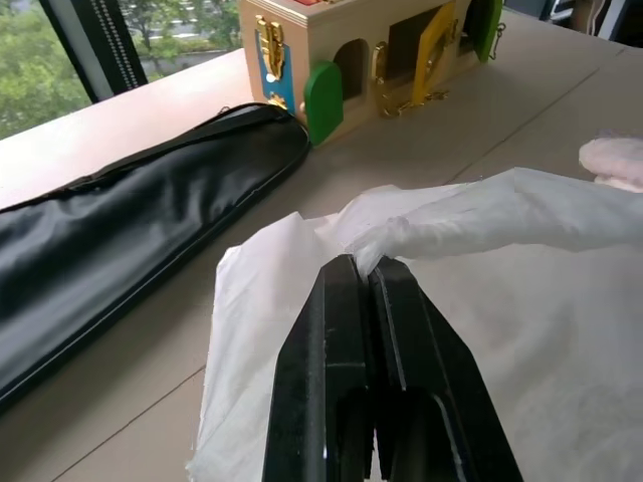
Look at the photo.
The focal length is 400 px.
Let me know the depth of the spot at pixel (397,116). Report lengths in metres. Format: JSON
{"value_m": 0.442}
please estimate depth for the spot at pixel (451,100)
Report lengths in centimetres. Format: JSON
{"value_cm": 46.2}
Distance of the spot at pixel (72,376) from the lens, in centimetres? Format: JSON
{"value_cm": 24.6}
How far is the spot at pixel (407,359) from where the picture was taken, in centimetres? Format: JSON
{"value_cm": 6.1}
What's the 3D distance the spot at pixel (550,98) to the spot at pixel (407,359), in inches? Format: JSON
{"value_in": 20.1}
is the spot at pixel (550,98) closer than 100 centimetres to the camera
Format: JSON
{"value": true}
